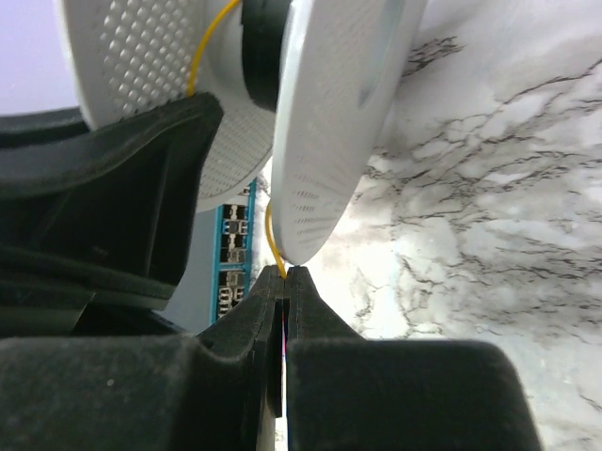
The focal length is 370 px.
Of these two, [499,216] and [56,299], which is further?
[499,216]

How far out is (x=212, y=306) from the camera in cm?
35.8

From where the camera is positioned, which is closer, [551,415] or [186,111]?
[186,111]

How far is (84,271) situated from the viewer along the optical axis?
96mm

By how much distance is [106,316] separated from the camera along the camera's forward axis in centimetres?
12.2

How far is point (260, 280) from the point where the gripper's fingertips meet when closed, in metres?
0.028

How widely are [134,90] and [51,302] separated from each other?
0.074 metres

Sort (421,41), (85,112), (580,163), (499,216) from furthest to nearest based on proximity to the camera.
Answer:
(421,41)
(499,216)
(580,163)
(85,112)

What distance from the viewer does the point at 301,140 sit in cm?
9.8

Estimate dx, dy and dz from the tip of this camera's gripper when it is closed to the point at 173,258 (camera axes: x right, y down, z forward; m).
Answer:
(-0.044, -0.007, -0.006)

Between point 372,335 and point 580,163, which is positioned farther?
point 372,335

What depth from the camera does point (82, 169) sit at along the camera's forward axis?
0.293 feet

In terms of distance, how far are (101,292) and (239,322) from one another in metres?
0.046

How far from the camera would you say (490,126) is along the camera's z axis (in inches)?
8.00

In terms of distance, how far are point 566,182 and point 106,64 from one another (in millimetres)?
198

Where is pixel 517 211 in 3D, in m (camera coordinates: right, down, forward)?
(0.112, -0.008, 0.191)

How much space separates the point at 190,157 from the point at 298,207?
0.055 meters

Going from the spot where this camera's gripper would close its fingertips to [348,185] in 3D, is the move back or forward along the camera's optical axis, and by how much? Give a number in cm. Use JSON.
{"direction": "forward", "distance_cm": 4.9}

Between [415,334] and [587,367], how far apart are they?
0.295 feet

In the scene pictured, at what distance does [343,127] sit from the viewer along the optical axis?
0.450 feet

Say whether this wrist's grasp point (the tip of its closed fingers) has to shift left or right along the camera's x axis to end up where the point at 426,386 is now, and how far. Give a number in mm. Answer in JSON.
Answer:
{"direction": "right", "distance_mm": 17}

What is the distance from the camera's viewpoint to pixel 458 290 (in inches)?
8.44

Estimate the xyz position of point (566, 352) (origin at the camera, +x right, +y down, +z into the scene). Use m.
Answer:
(0.124, 0.059, 0.172)

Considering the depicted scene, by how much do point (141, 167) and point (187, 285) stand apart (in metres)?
0.298

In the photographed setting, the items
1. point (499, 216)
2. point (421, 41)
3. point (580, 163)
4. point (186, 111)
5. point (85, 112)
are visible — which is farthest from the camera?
point (421, 41)

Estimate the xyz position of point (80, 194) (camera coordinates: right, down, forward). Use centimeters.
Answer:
(-6.1, -0.9, 10.0)

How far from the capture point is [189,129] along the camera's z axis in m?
0.139
